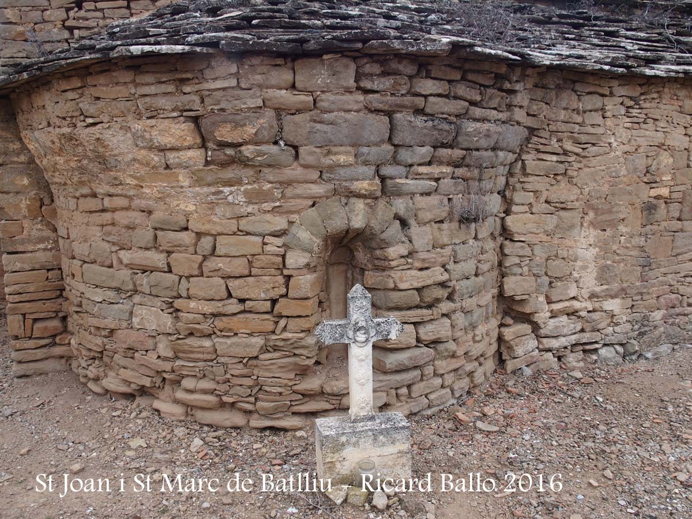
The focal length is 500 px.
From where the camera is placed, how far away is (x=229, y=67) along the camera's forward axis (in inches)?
152

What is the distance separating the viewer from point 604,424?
4.75 m

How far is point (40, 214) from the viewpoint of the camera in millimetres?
5535

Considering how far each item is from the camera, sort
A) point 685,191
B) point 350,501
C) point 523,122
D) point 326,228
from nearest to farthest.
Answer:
point 350,501 → point 326,228 → point 523,122 → point 685,191

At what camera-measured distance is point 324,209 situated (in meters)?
4.17

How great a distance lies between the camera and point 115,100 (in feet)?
13.8

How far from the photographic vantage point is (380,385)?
14.9ft

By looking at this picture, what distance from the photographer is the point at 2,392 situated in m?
5.36

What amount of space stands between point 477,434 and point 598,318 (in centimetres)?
256

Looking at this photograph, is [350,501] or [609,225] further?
[609,225]

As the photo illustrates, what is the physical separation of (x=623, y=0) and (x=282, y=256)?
5.64 m

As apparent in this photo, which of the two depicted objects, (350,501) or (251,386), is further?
(251,386)

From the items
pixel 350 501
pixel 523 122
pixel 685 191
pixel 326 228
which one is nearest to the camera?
pixel 350 501

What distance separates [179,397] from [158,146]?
224 cm

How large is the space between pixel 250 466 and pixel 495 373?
2970mm

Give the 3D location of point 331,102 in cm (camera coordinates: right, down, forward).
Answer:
(-12, -126, 399)

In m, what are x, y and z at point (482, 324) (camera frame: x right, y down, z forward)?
(1.45, 0.69, 5.27)

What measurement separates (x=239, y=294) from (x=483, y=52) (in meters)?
2.83

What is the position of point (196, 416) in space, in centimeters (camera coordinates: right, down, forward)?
(-137, 145, 457)

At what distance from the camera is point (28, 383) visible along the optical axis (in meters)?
5.50

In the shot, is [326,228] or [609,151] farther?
[609,151]

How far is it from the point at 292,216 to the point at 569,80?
138 inches

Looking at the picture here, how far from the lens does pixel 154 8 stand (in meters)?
5.65
